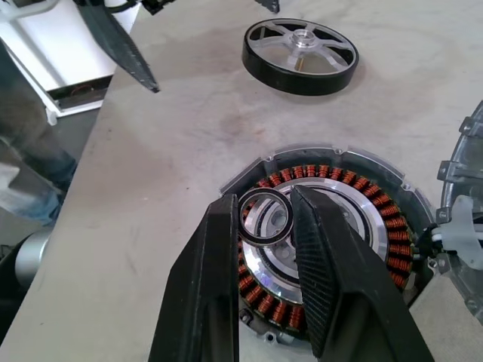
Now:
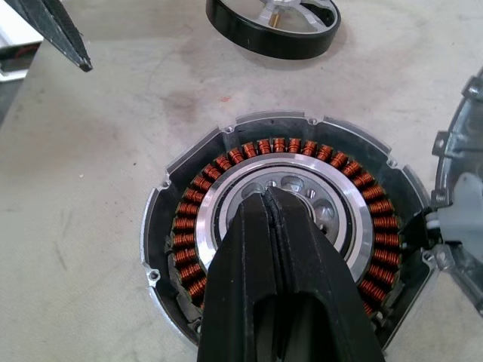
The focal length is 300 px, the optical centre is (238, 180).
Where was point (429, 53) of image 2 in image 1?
[443, 82]
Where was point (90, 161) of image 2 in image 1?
[151, 187]
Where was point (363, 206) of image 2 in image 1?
[380, 222]
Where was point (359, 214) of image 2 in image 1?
[376, 229]
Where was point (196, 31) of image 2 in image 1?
[233, 73]
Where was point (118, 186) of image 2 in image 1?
[174, 207]
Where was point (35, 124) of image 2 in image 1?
[105, 158]
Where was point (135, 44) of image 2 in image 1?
[183, 87]
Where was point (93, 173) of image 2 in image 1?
[154, 197]
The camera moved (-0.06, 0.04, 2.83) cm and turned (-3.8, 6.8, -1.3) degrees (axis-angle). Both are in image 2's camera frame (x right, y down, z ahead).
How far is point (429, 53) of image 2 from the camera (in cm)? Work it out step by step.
Match in image 1: (443, 82)
Lens distortion: small
Without the rotation = (443, 82) rotated by (3.8, -6.8, 1.3) degrees = (401, 71)
Disparity in x = 401 - 429 = -28 px
Pixels from centre = 401 - 238 = 163 px
Depth = (focal length * move right - pixels from centre * move ahead) / disparity = (300 * (-0.06) - 163 * 2.83) / (-28) = (-18 - 461.29) / (-28) = -479.29 / (-28) = 17.1 cm
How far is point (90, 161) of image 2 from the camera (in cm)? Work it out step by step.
Match in image 1: (151, 187)
Lens distortion: small
Without the rotation = (151, 187) rotated by (3.8, -6.8, 1.3) degrees = (111, 164)
Disparity in x = 111 - 90 = 21 px
Pixels from centre = 111 - 238 = -127 px
Depth = (focal length * move right - pixels from centre * move ahead) / disparity = (300 * (-0.06) - (-127) * 2.83) / 21 = (-18 - (-359.41)) / 21 = 341.41 / 21 = 16.3 cm
